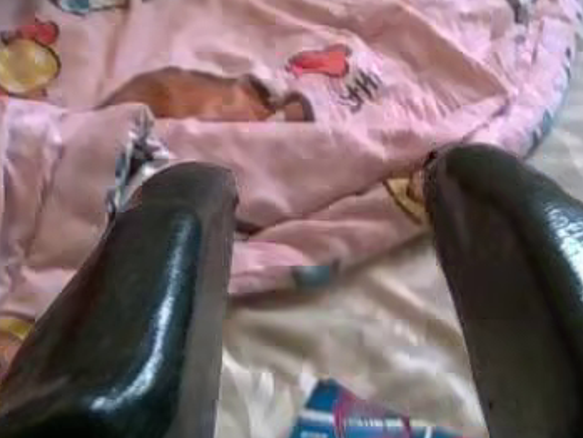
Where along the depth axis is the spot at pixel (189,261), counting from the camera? 6.9 cm
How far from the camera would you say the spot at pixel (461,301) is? 9.1 cm
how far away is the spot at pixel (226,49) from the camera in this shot 65.8 cm
